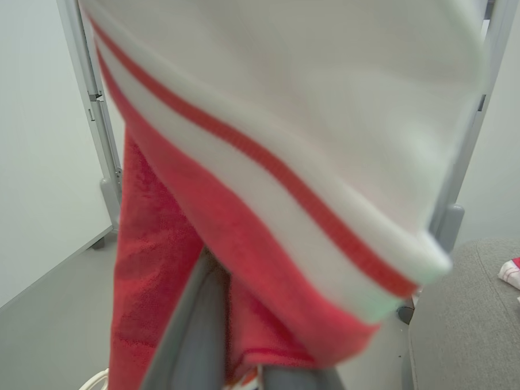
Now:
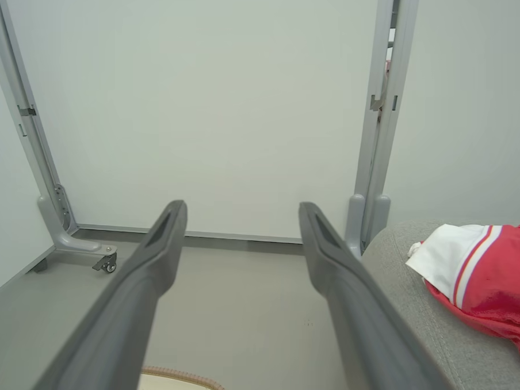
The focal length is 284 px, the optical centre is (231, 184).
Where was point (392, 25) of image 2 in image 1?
[487, 15]
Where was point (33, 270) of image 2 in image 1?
[93, 246]
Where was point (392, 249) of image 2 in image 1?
[477, 268]
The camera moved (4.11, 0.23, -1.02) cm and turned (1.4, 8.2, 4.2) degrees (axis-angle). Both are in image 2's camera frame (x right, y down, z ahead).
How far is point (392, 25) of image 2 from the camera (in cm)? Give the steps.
Match in image 1: (487, 15)
Lens distortion: too large to triangulate
Estimated depth ≈ 62.6 cm
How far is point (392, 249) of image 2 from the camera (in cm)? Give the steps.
Match in image 1: (477, 268)
Lens distortion: too large to triangulate
Estimated depth ≈ 42.7 cm
